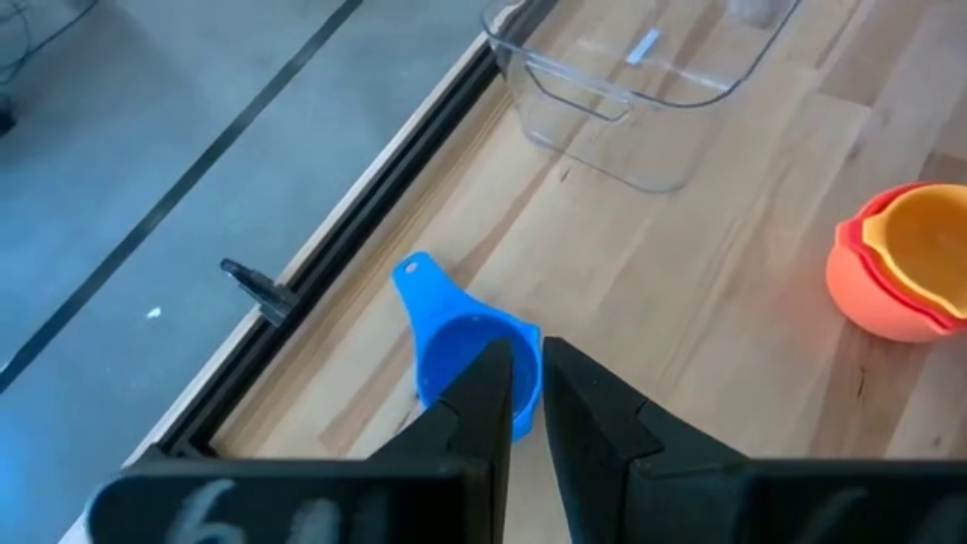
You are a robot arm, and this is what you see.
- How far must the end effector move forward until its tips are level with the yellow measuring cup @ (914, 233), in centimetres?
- 16.6 cm
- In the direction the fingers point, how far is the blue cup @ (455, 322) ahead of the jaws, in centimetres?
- 18.1 cm
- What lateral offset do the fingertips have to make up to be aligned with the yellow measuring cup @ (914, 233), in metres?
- right 0.228 m
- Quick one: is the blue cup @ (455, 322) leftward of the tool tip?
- yes
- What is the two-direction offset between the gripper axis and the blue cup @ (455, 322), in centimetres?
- left 3.0 cm, down 7.6 cm
